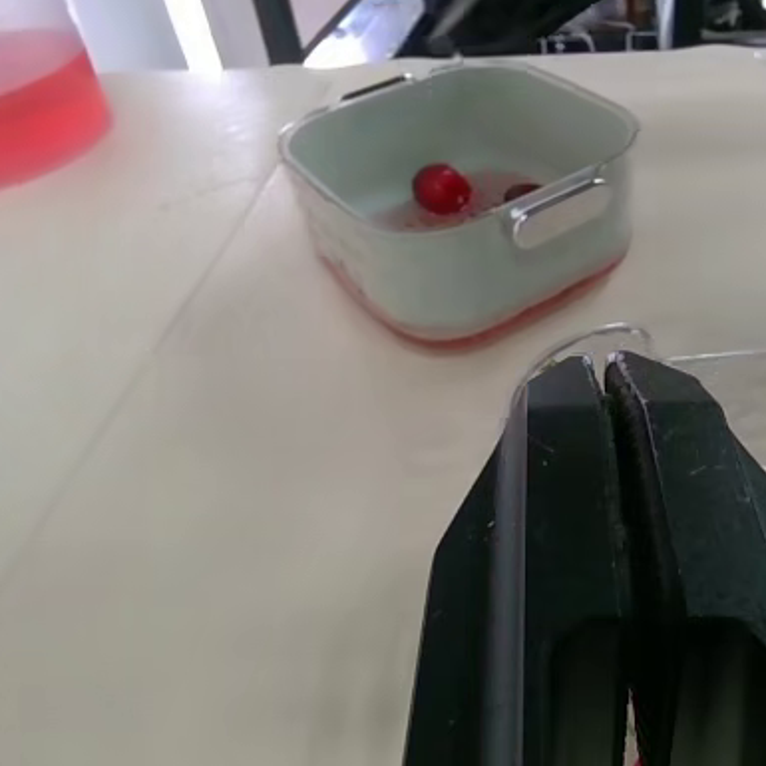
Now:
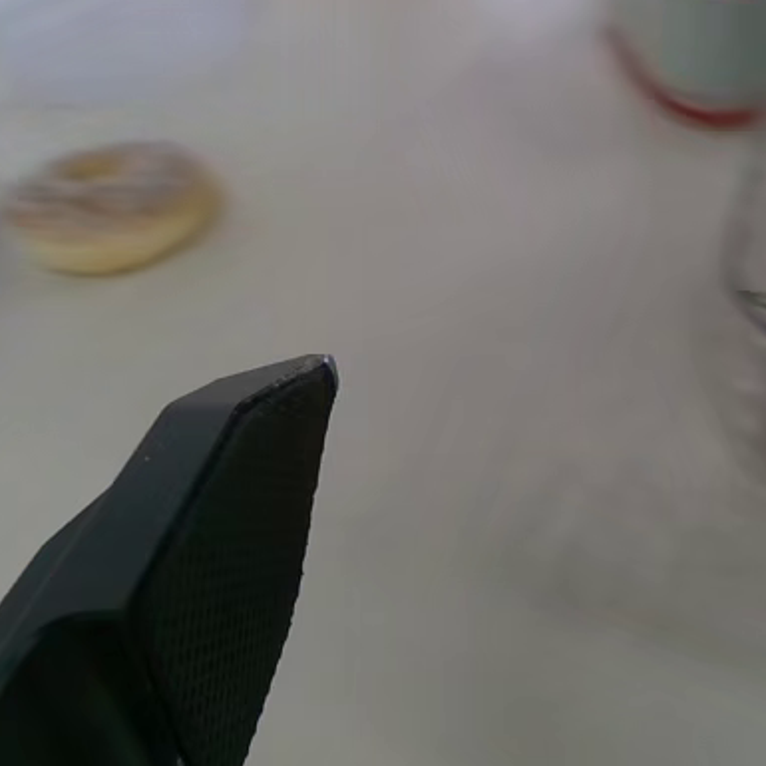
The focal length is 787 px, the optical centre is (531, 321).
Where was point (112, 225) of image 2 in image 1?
out of view
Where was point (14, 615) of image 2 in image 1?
on the gripper
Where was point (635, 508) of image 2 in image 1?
out of view
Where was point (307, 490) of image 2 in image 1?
on the gripper
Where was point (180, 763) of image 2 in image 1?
on the gripper
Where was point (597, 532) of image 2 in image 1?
out of view
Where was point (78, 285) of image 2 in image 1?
out of view
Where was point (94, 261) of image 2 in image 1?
out of view
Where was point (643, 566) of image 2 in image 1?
out of view
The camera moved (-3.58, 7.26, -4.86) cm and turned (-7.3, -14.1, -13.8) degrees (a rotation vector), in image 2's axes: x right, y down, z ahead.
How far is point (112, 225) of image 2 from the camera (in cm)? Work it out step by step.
Same point in image 1: out of view, so can't triangulate
Estimated depth ≈ 35.2 cm
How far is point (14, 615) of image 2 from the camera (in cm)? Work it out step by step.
Same point in image 1: it moves with the camera, so can't triangulate
Estimated depth ≈ 5.5 cm
